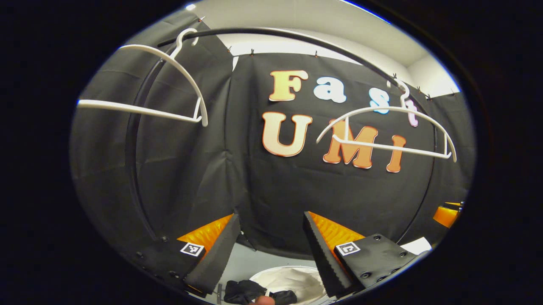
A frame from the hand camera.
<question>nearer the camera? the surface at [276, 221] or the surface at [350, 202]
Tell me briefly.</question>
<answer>the surface at [350, 202]</answer>
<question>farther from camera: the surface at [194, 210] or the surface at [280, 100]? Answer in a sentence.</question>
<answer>The surface at [280, 100] is the farther one.</answer>
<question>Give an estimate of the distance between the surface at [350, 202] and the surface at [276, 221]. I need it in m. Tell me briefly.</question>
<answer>approx 0.559 m</answer>
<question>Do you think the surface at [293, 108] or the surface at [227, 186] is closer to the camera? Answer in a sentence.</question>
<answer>It looks like the surface at [293, 108] is nearer.</answer>
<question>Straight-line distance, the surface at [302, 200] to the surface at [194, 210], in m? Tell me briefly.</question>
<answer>About 0.700 m.</answer>
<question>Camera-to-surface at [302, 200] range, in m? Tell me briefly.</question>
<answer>Roughly 0.812 m from the viewpoint.</answer>
